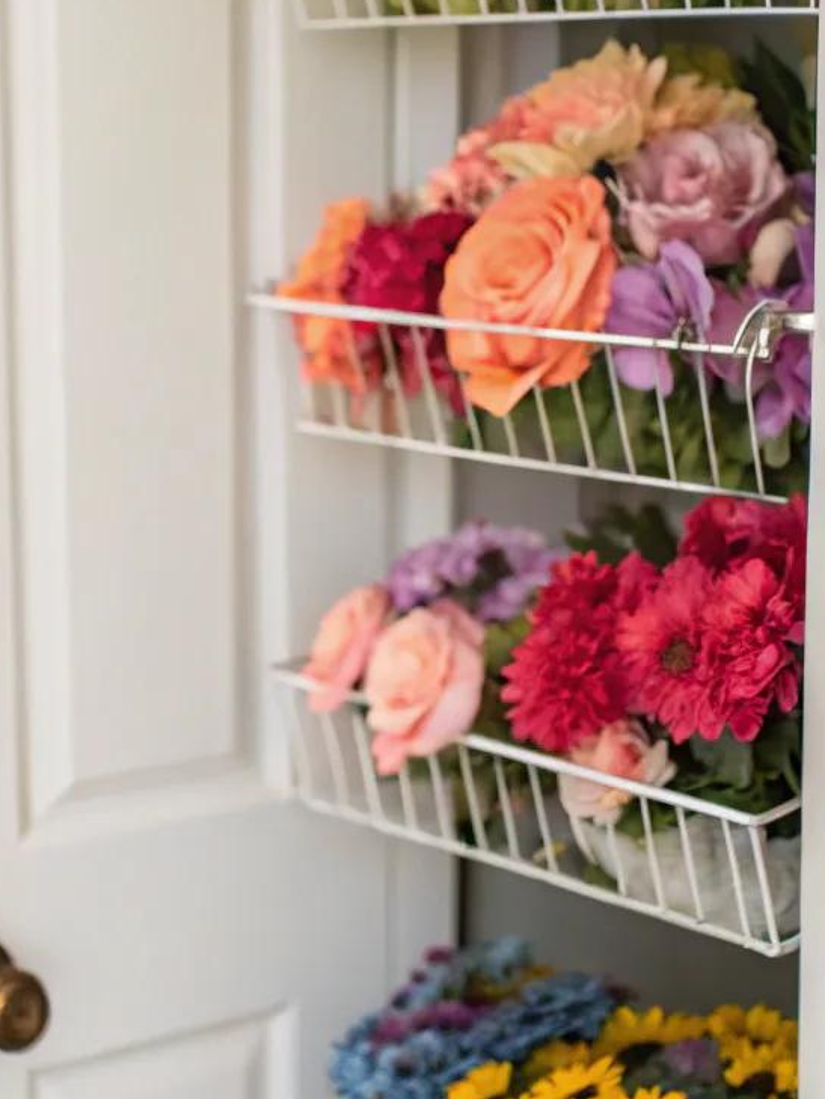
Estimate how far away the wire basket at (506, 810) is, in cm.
159.6
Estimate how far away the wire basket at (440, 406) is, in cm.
154.5
